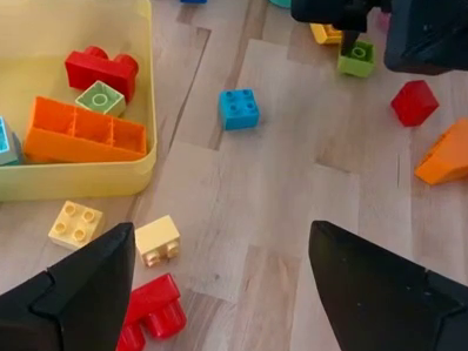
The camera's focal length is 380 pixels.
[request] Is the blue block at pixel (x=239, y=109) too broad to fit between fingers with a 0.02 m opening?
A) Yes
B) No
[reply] A
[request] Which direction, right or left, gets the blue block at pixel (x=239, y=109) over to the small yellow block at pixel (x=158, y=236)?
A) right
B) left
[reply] B
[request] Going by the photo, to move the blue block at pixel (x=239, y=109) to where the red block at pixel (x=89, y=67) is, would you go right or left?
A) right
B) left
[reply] B
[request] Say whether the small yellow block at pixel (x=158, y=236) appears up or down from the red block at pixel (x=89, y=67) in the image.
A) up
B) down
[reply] B
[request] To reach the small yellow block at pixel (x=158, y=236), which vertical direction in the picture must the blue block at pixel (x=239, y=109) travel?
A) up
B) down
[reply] B
